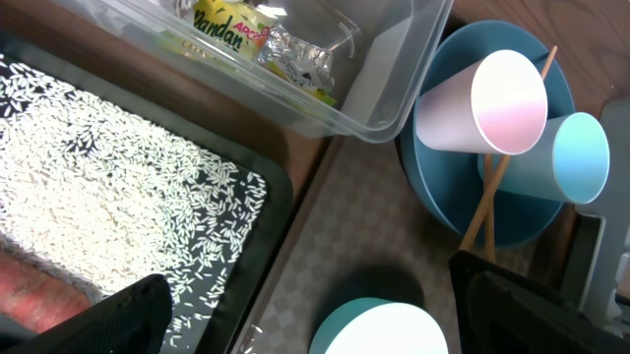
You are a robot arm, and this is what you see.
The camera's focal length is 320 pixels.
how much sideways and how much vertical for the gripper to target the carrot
left by 16.0 centimeters and down by 7.0 centimeters
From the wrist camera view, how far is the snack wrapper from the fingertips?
around 20.6 centimeters
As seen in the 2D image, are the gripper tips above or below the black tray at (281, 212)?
below
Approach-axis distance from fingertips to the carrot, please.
around 6.4 centimeters
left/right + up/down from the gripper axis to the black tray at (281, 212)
left by 2.9 centimeters and down by 6.6 centimeters
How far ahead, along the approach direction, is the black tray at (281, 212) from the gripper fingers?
around 14.8 centimeters
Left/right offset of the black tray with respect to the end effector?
left by 2.9 centimeters
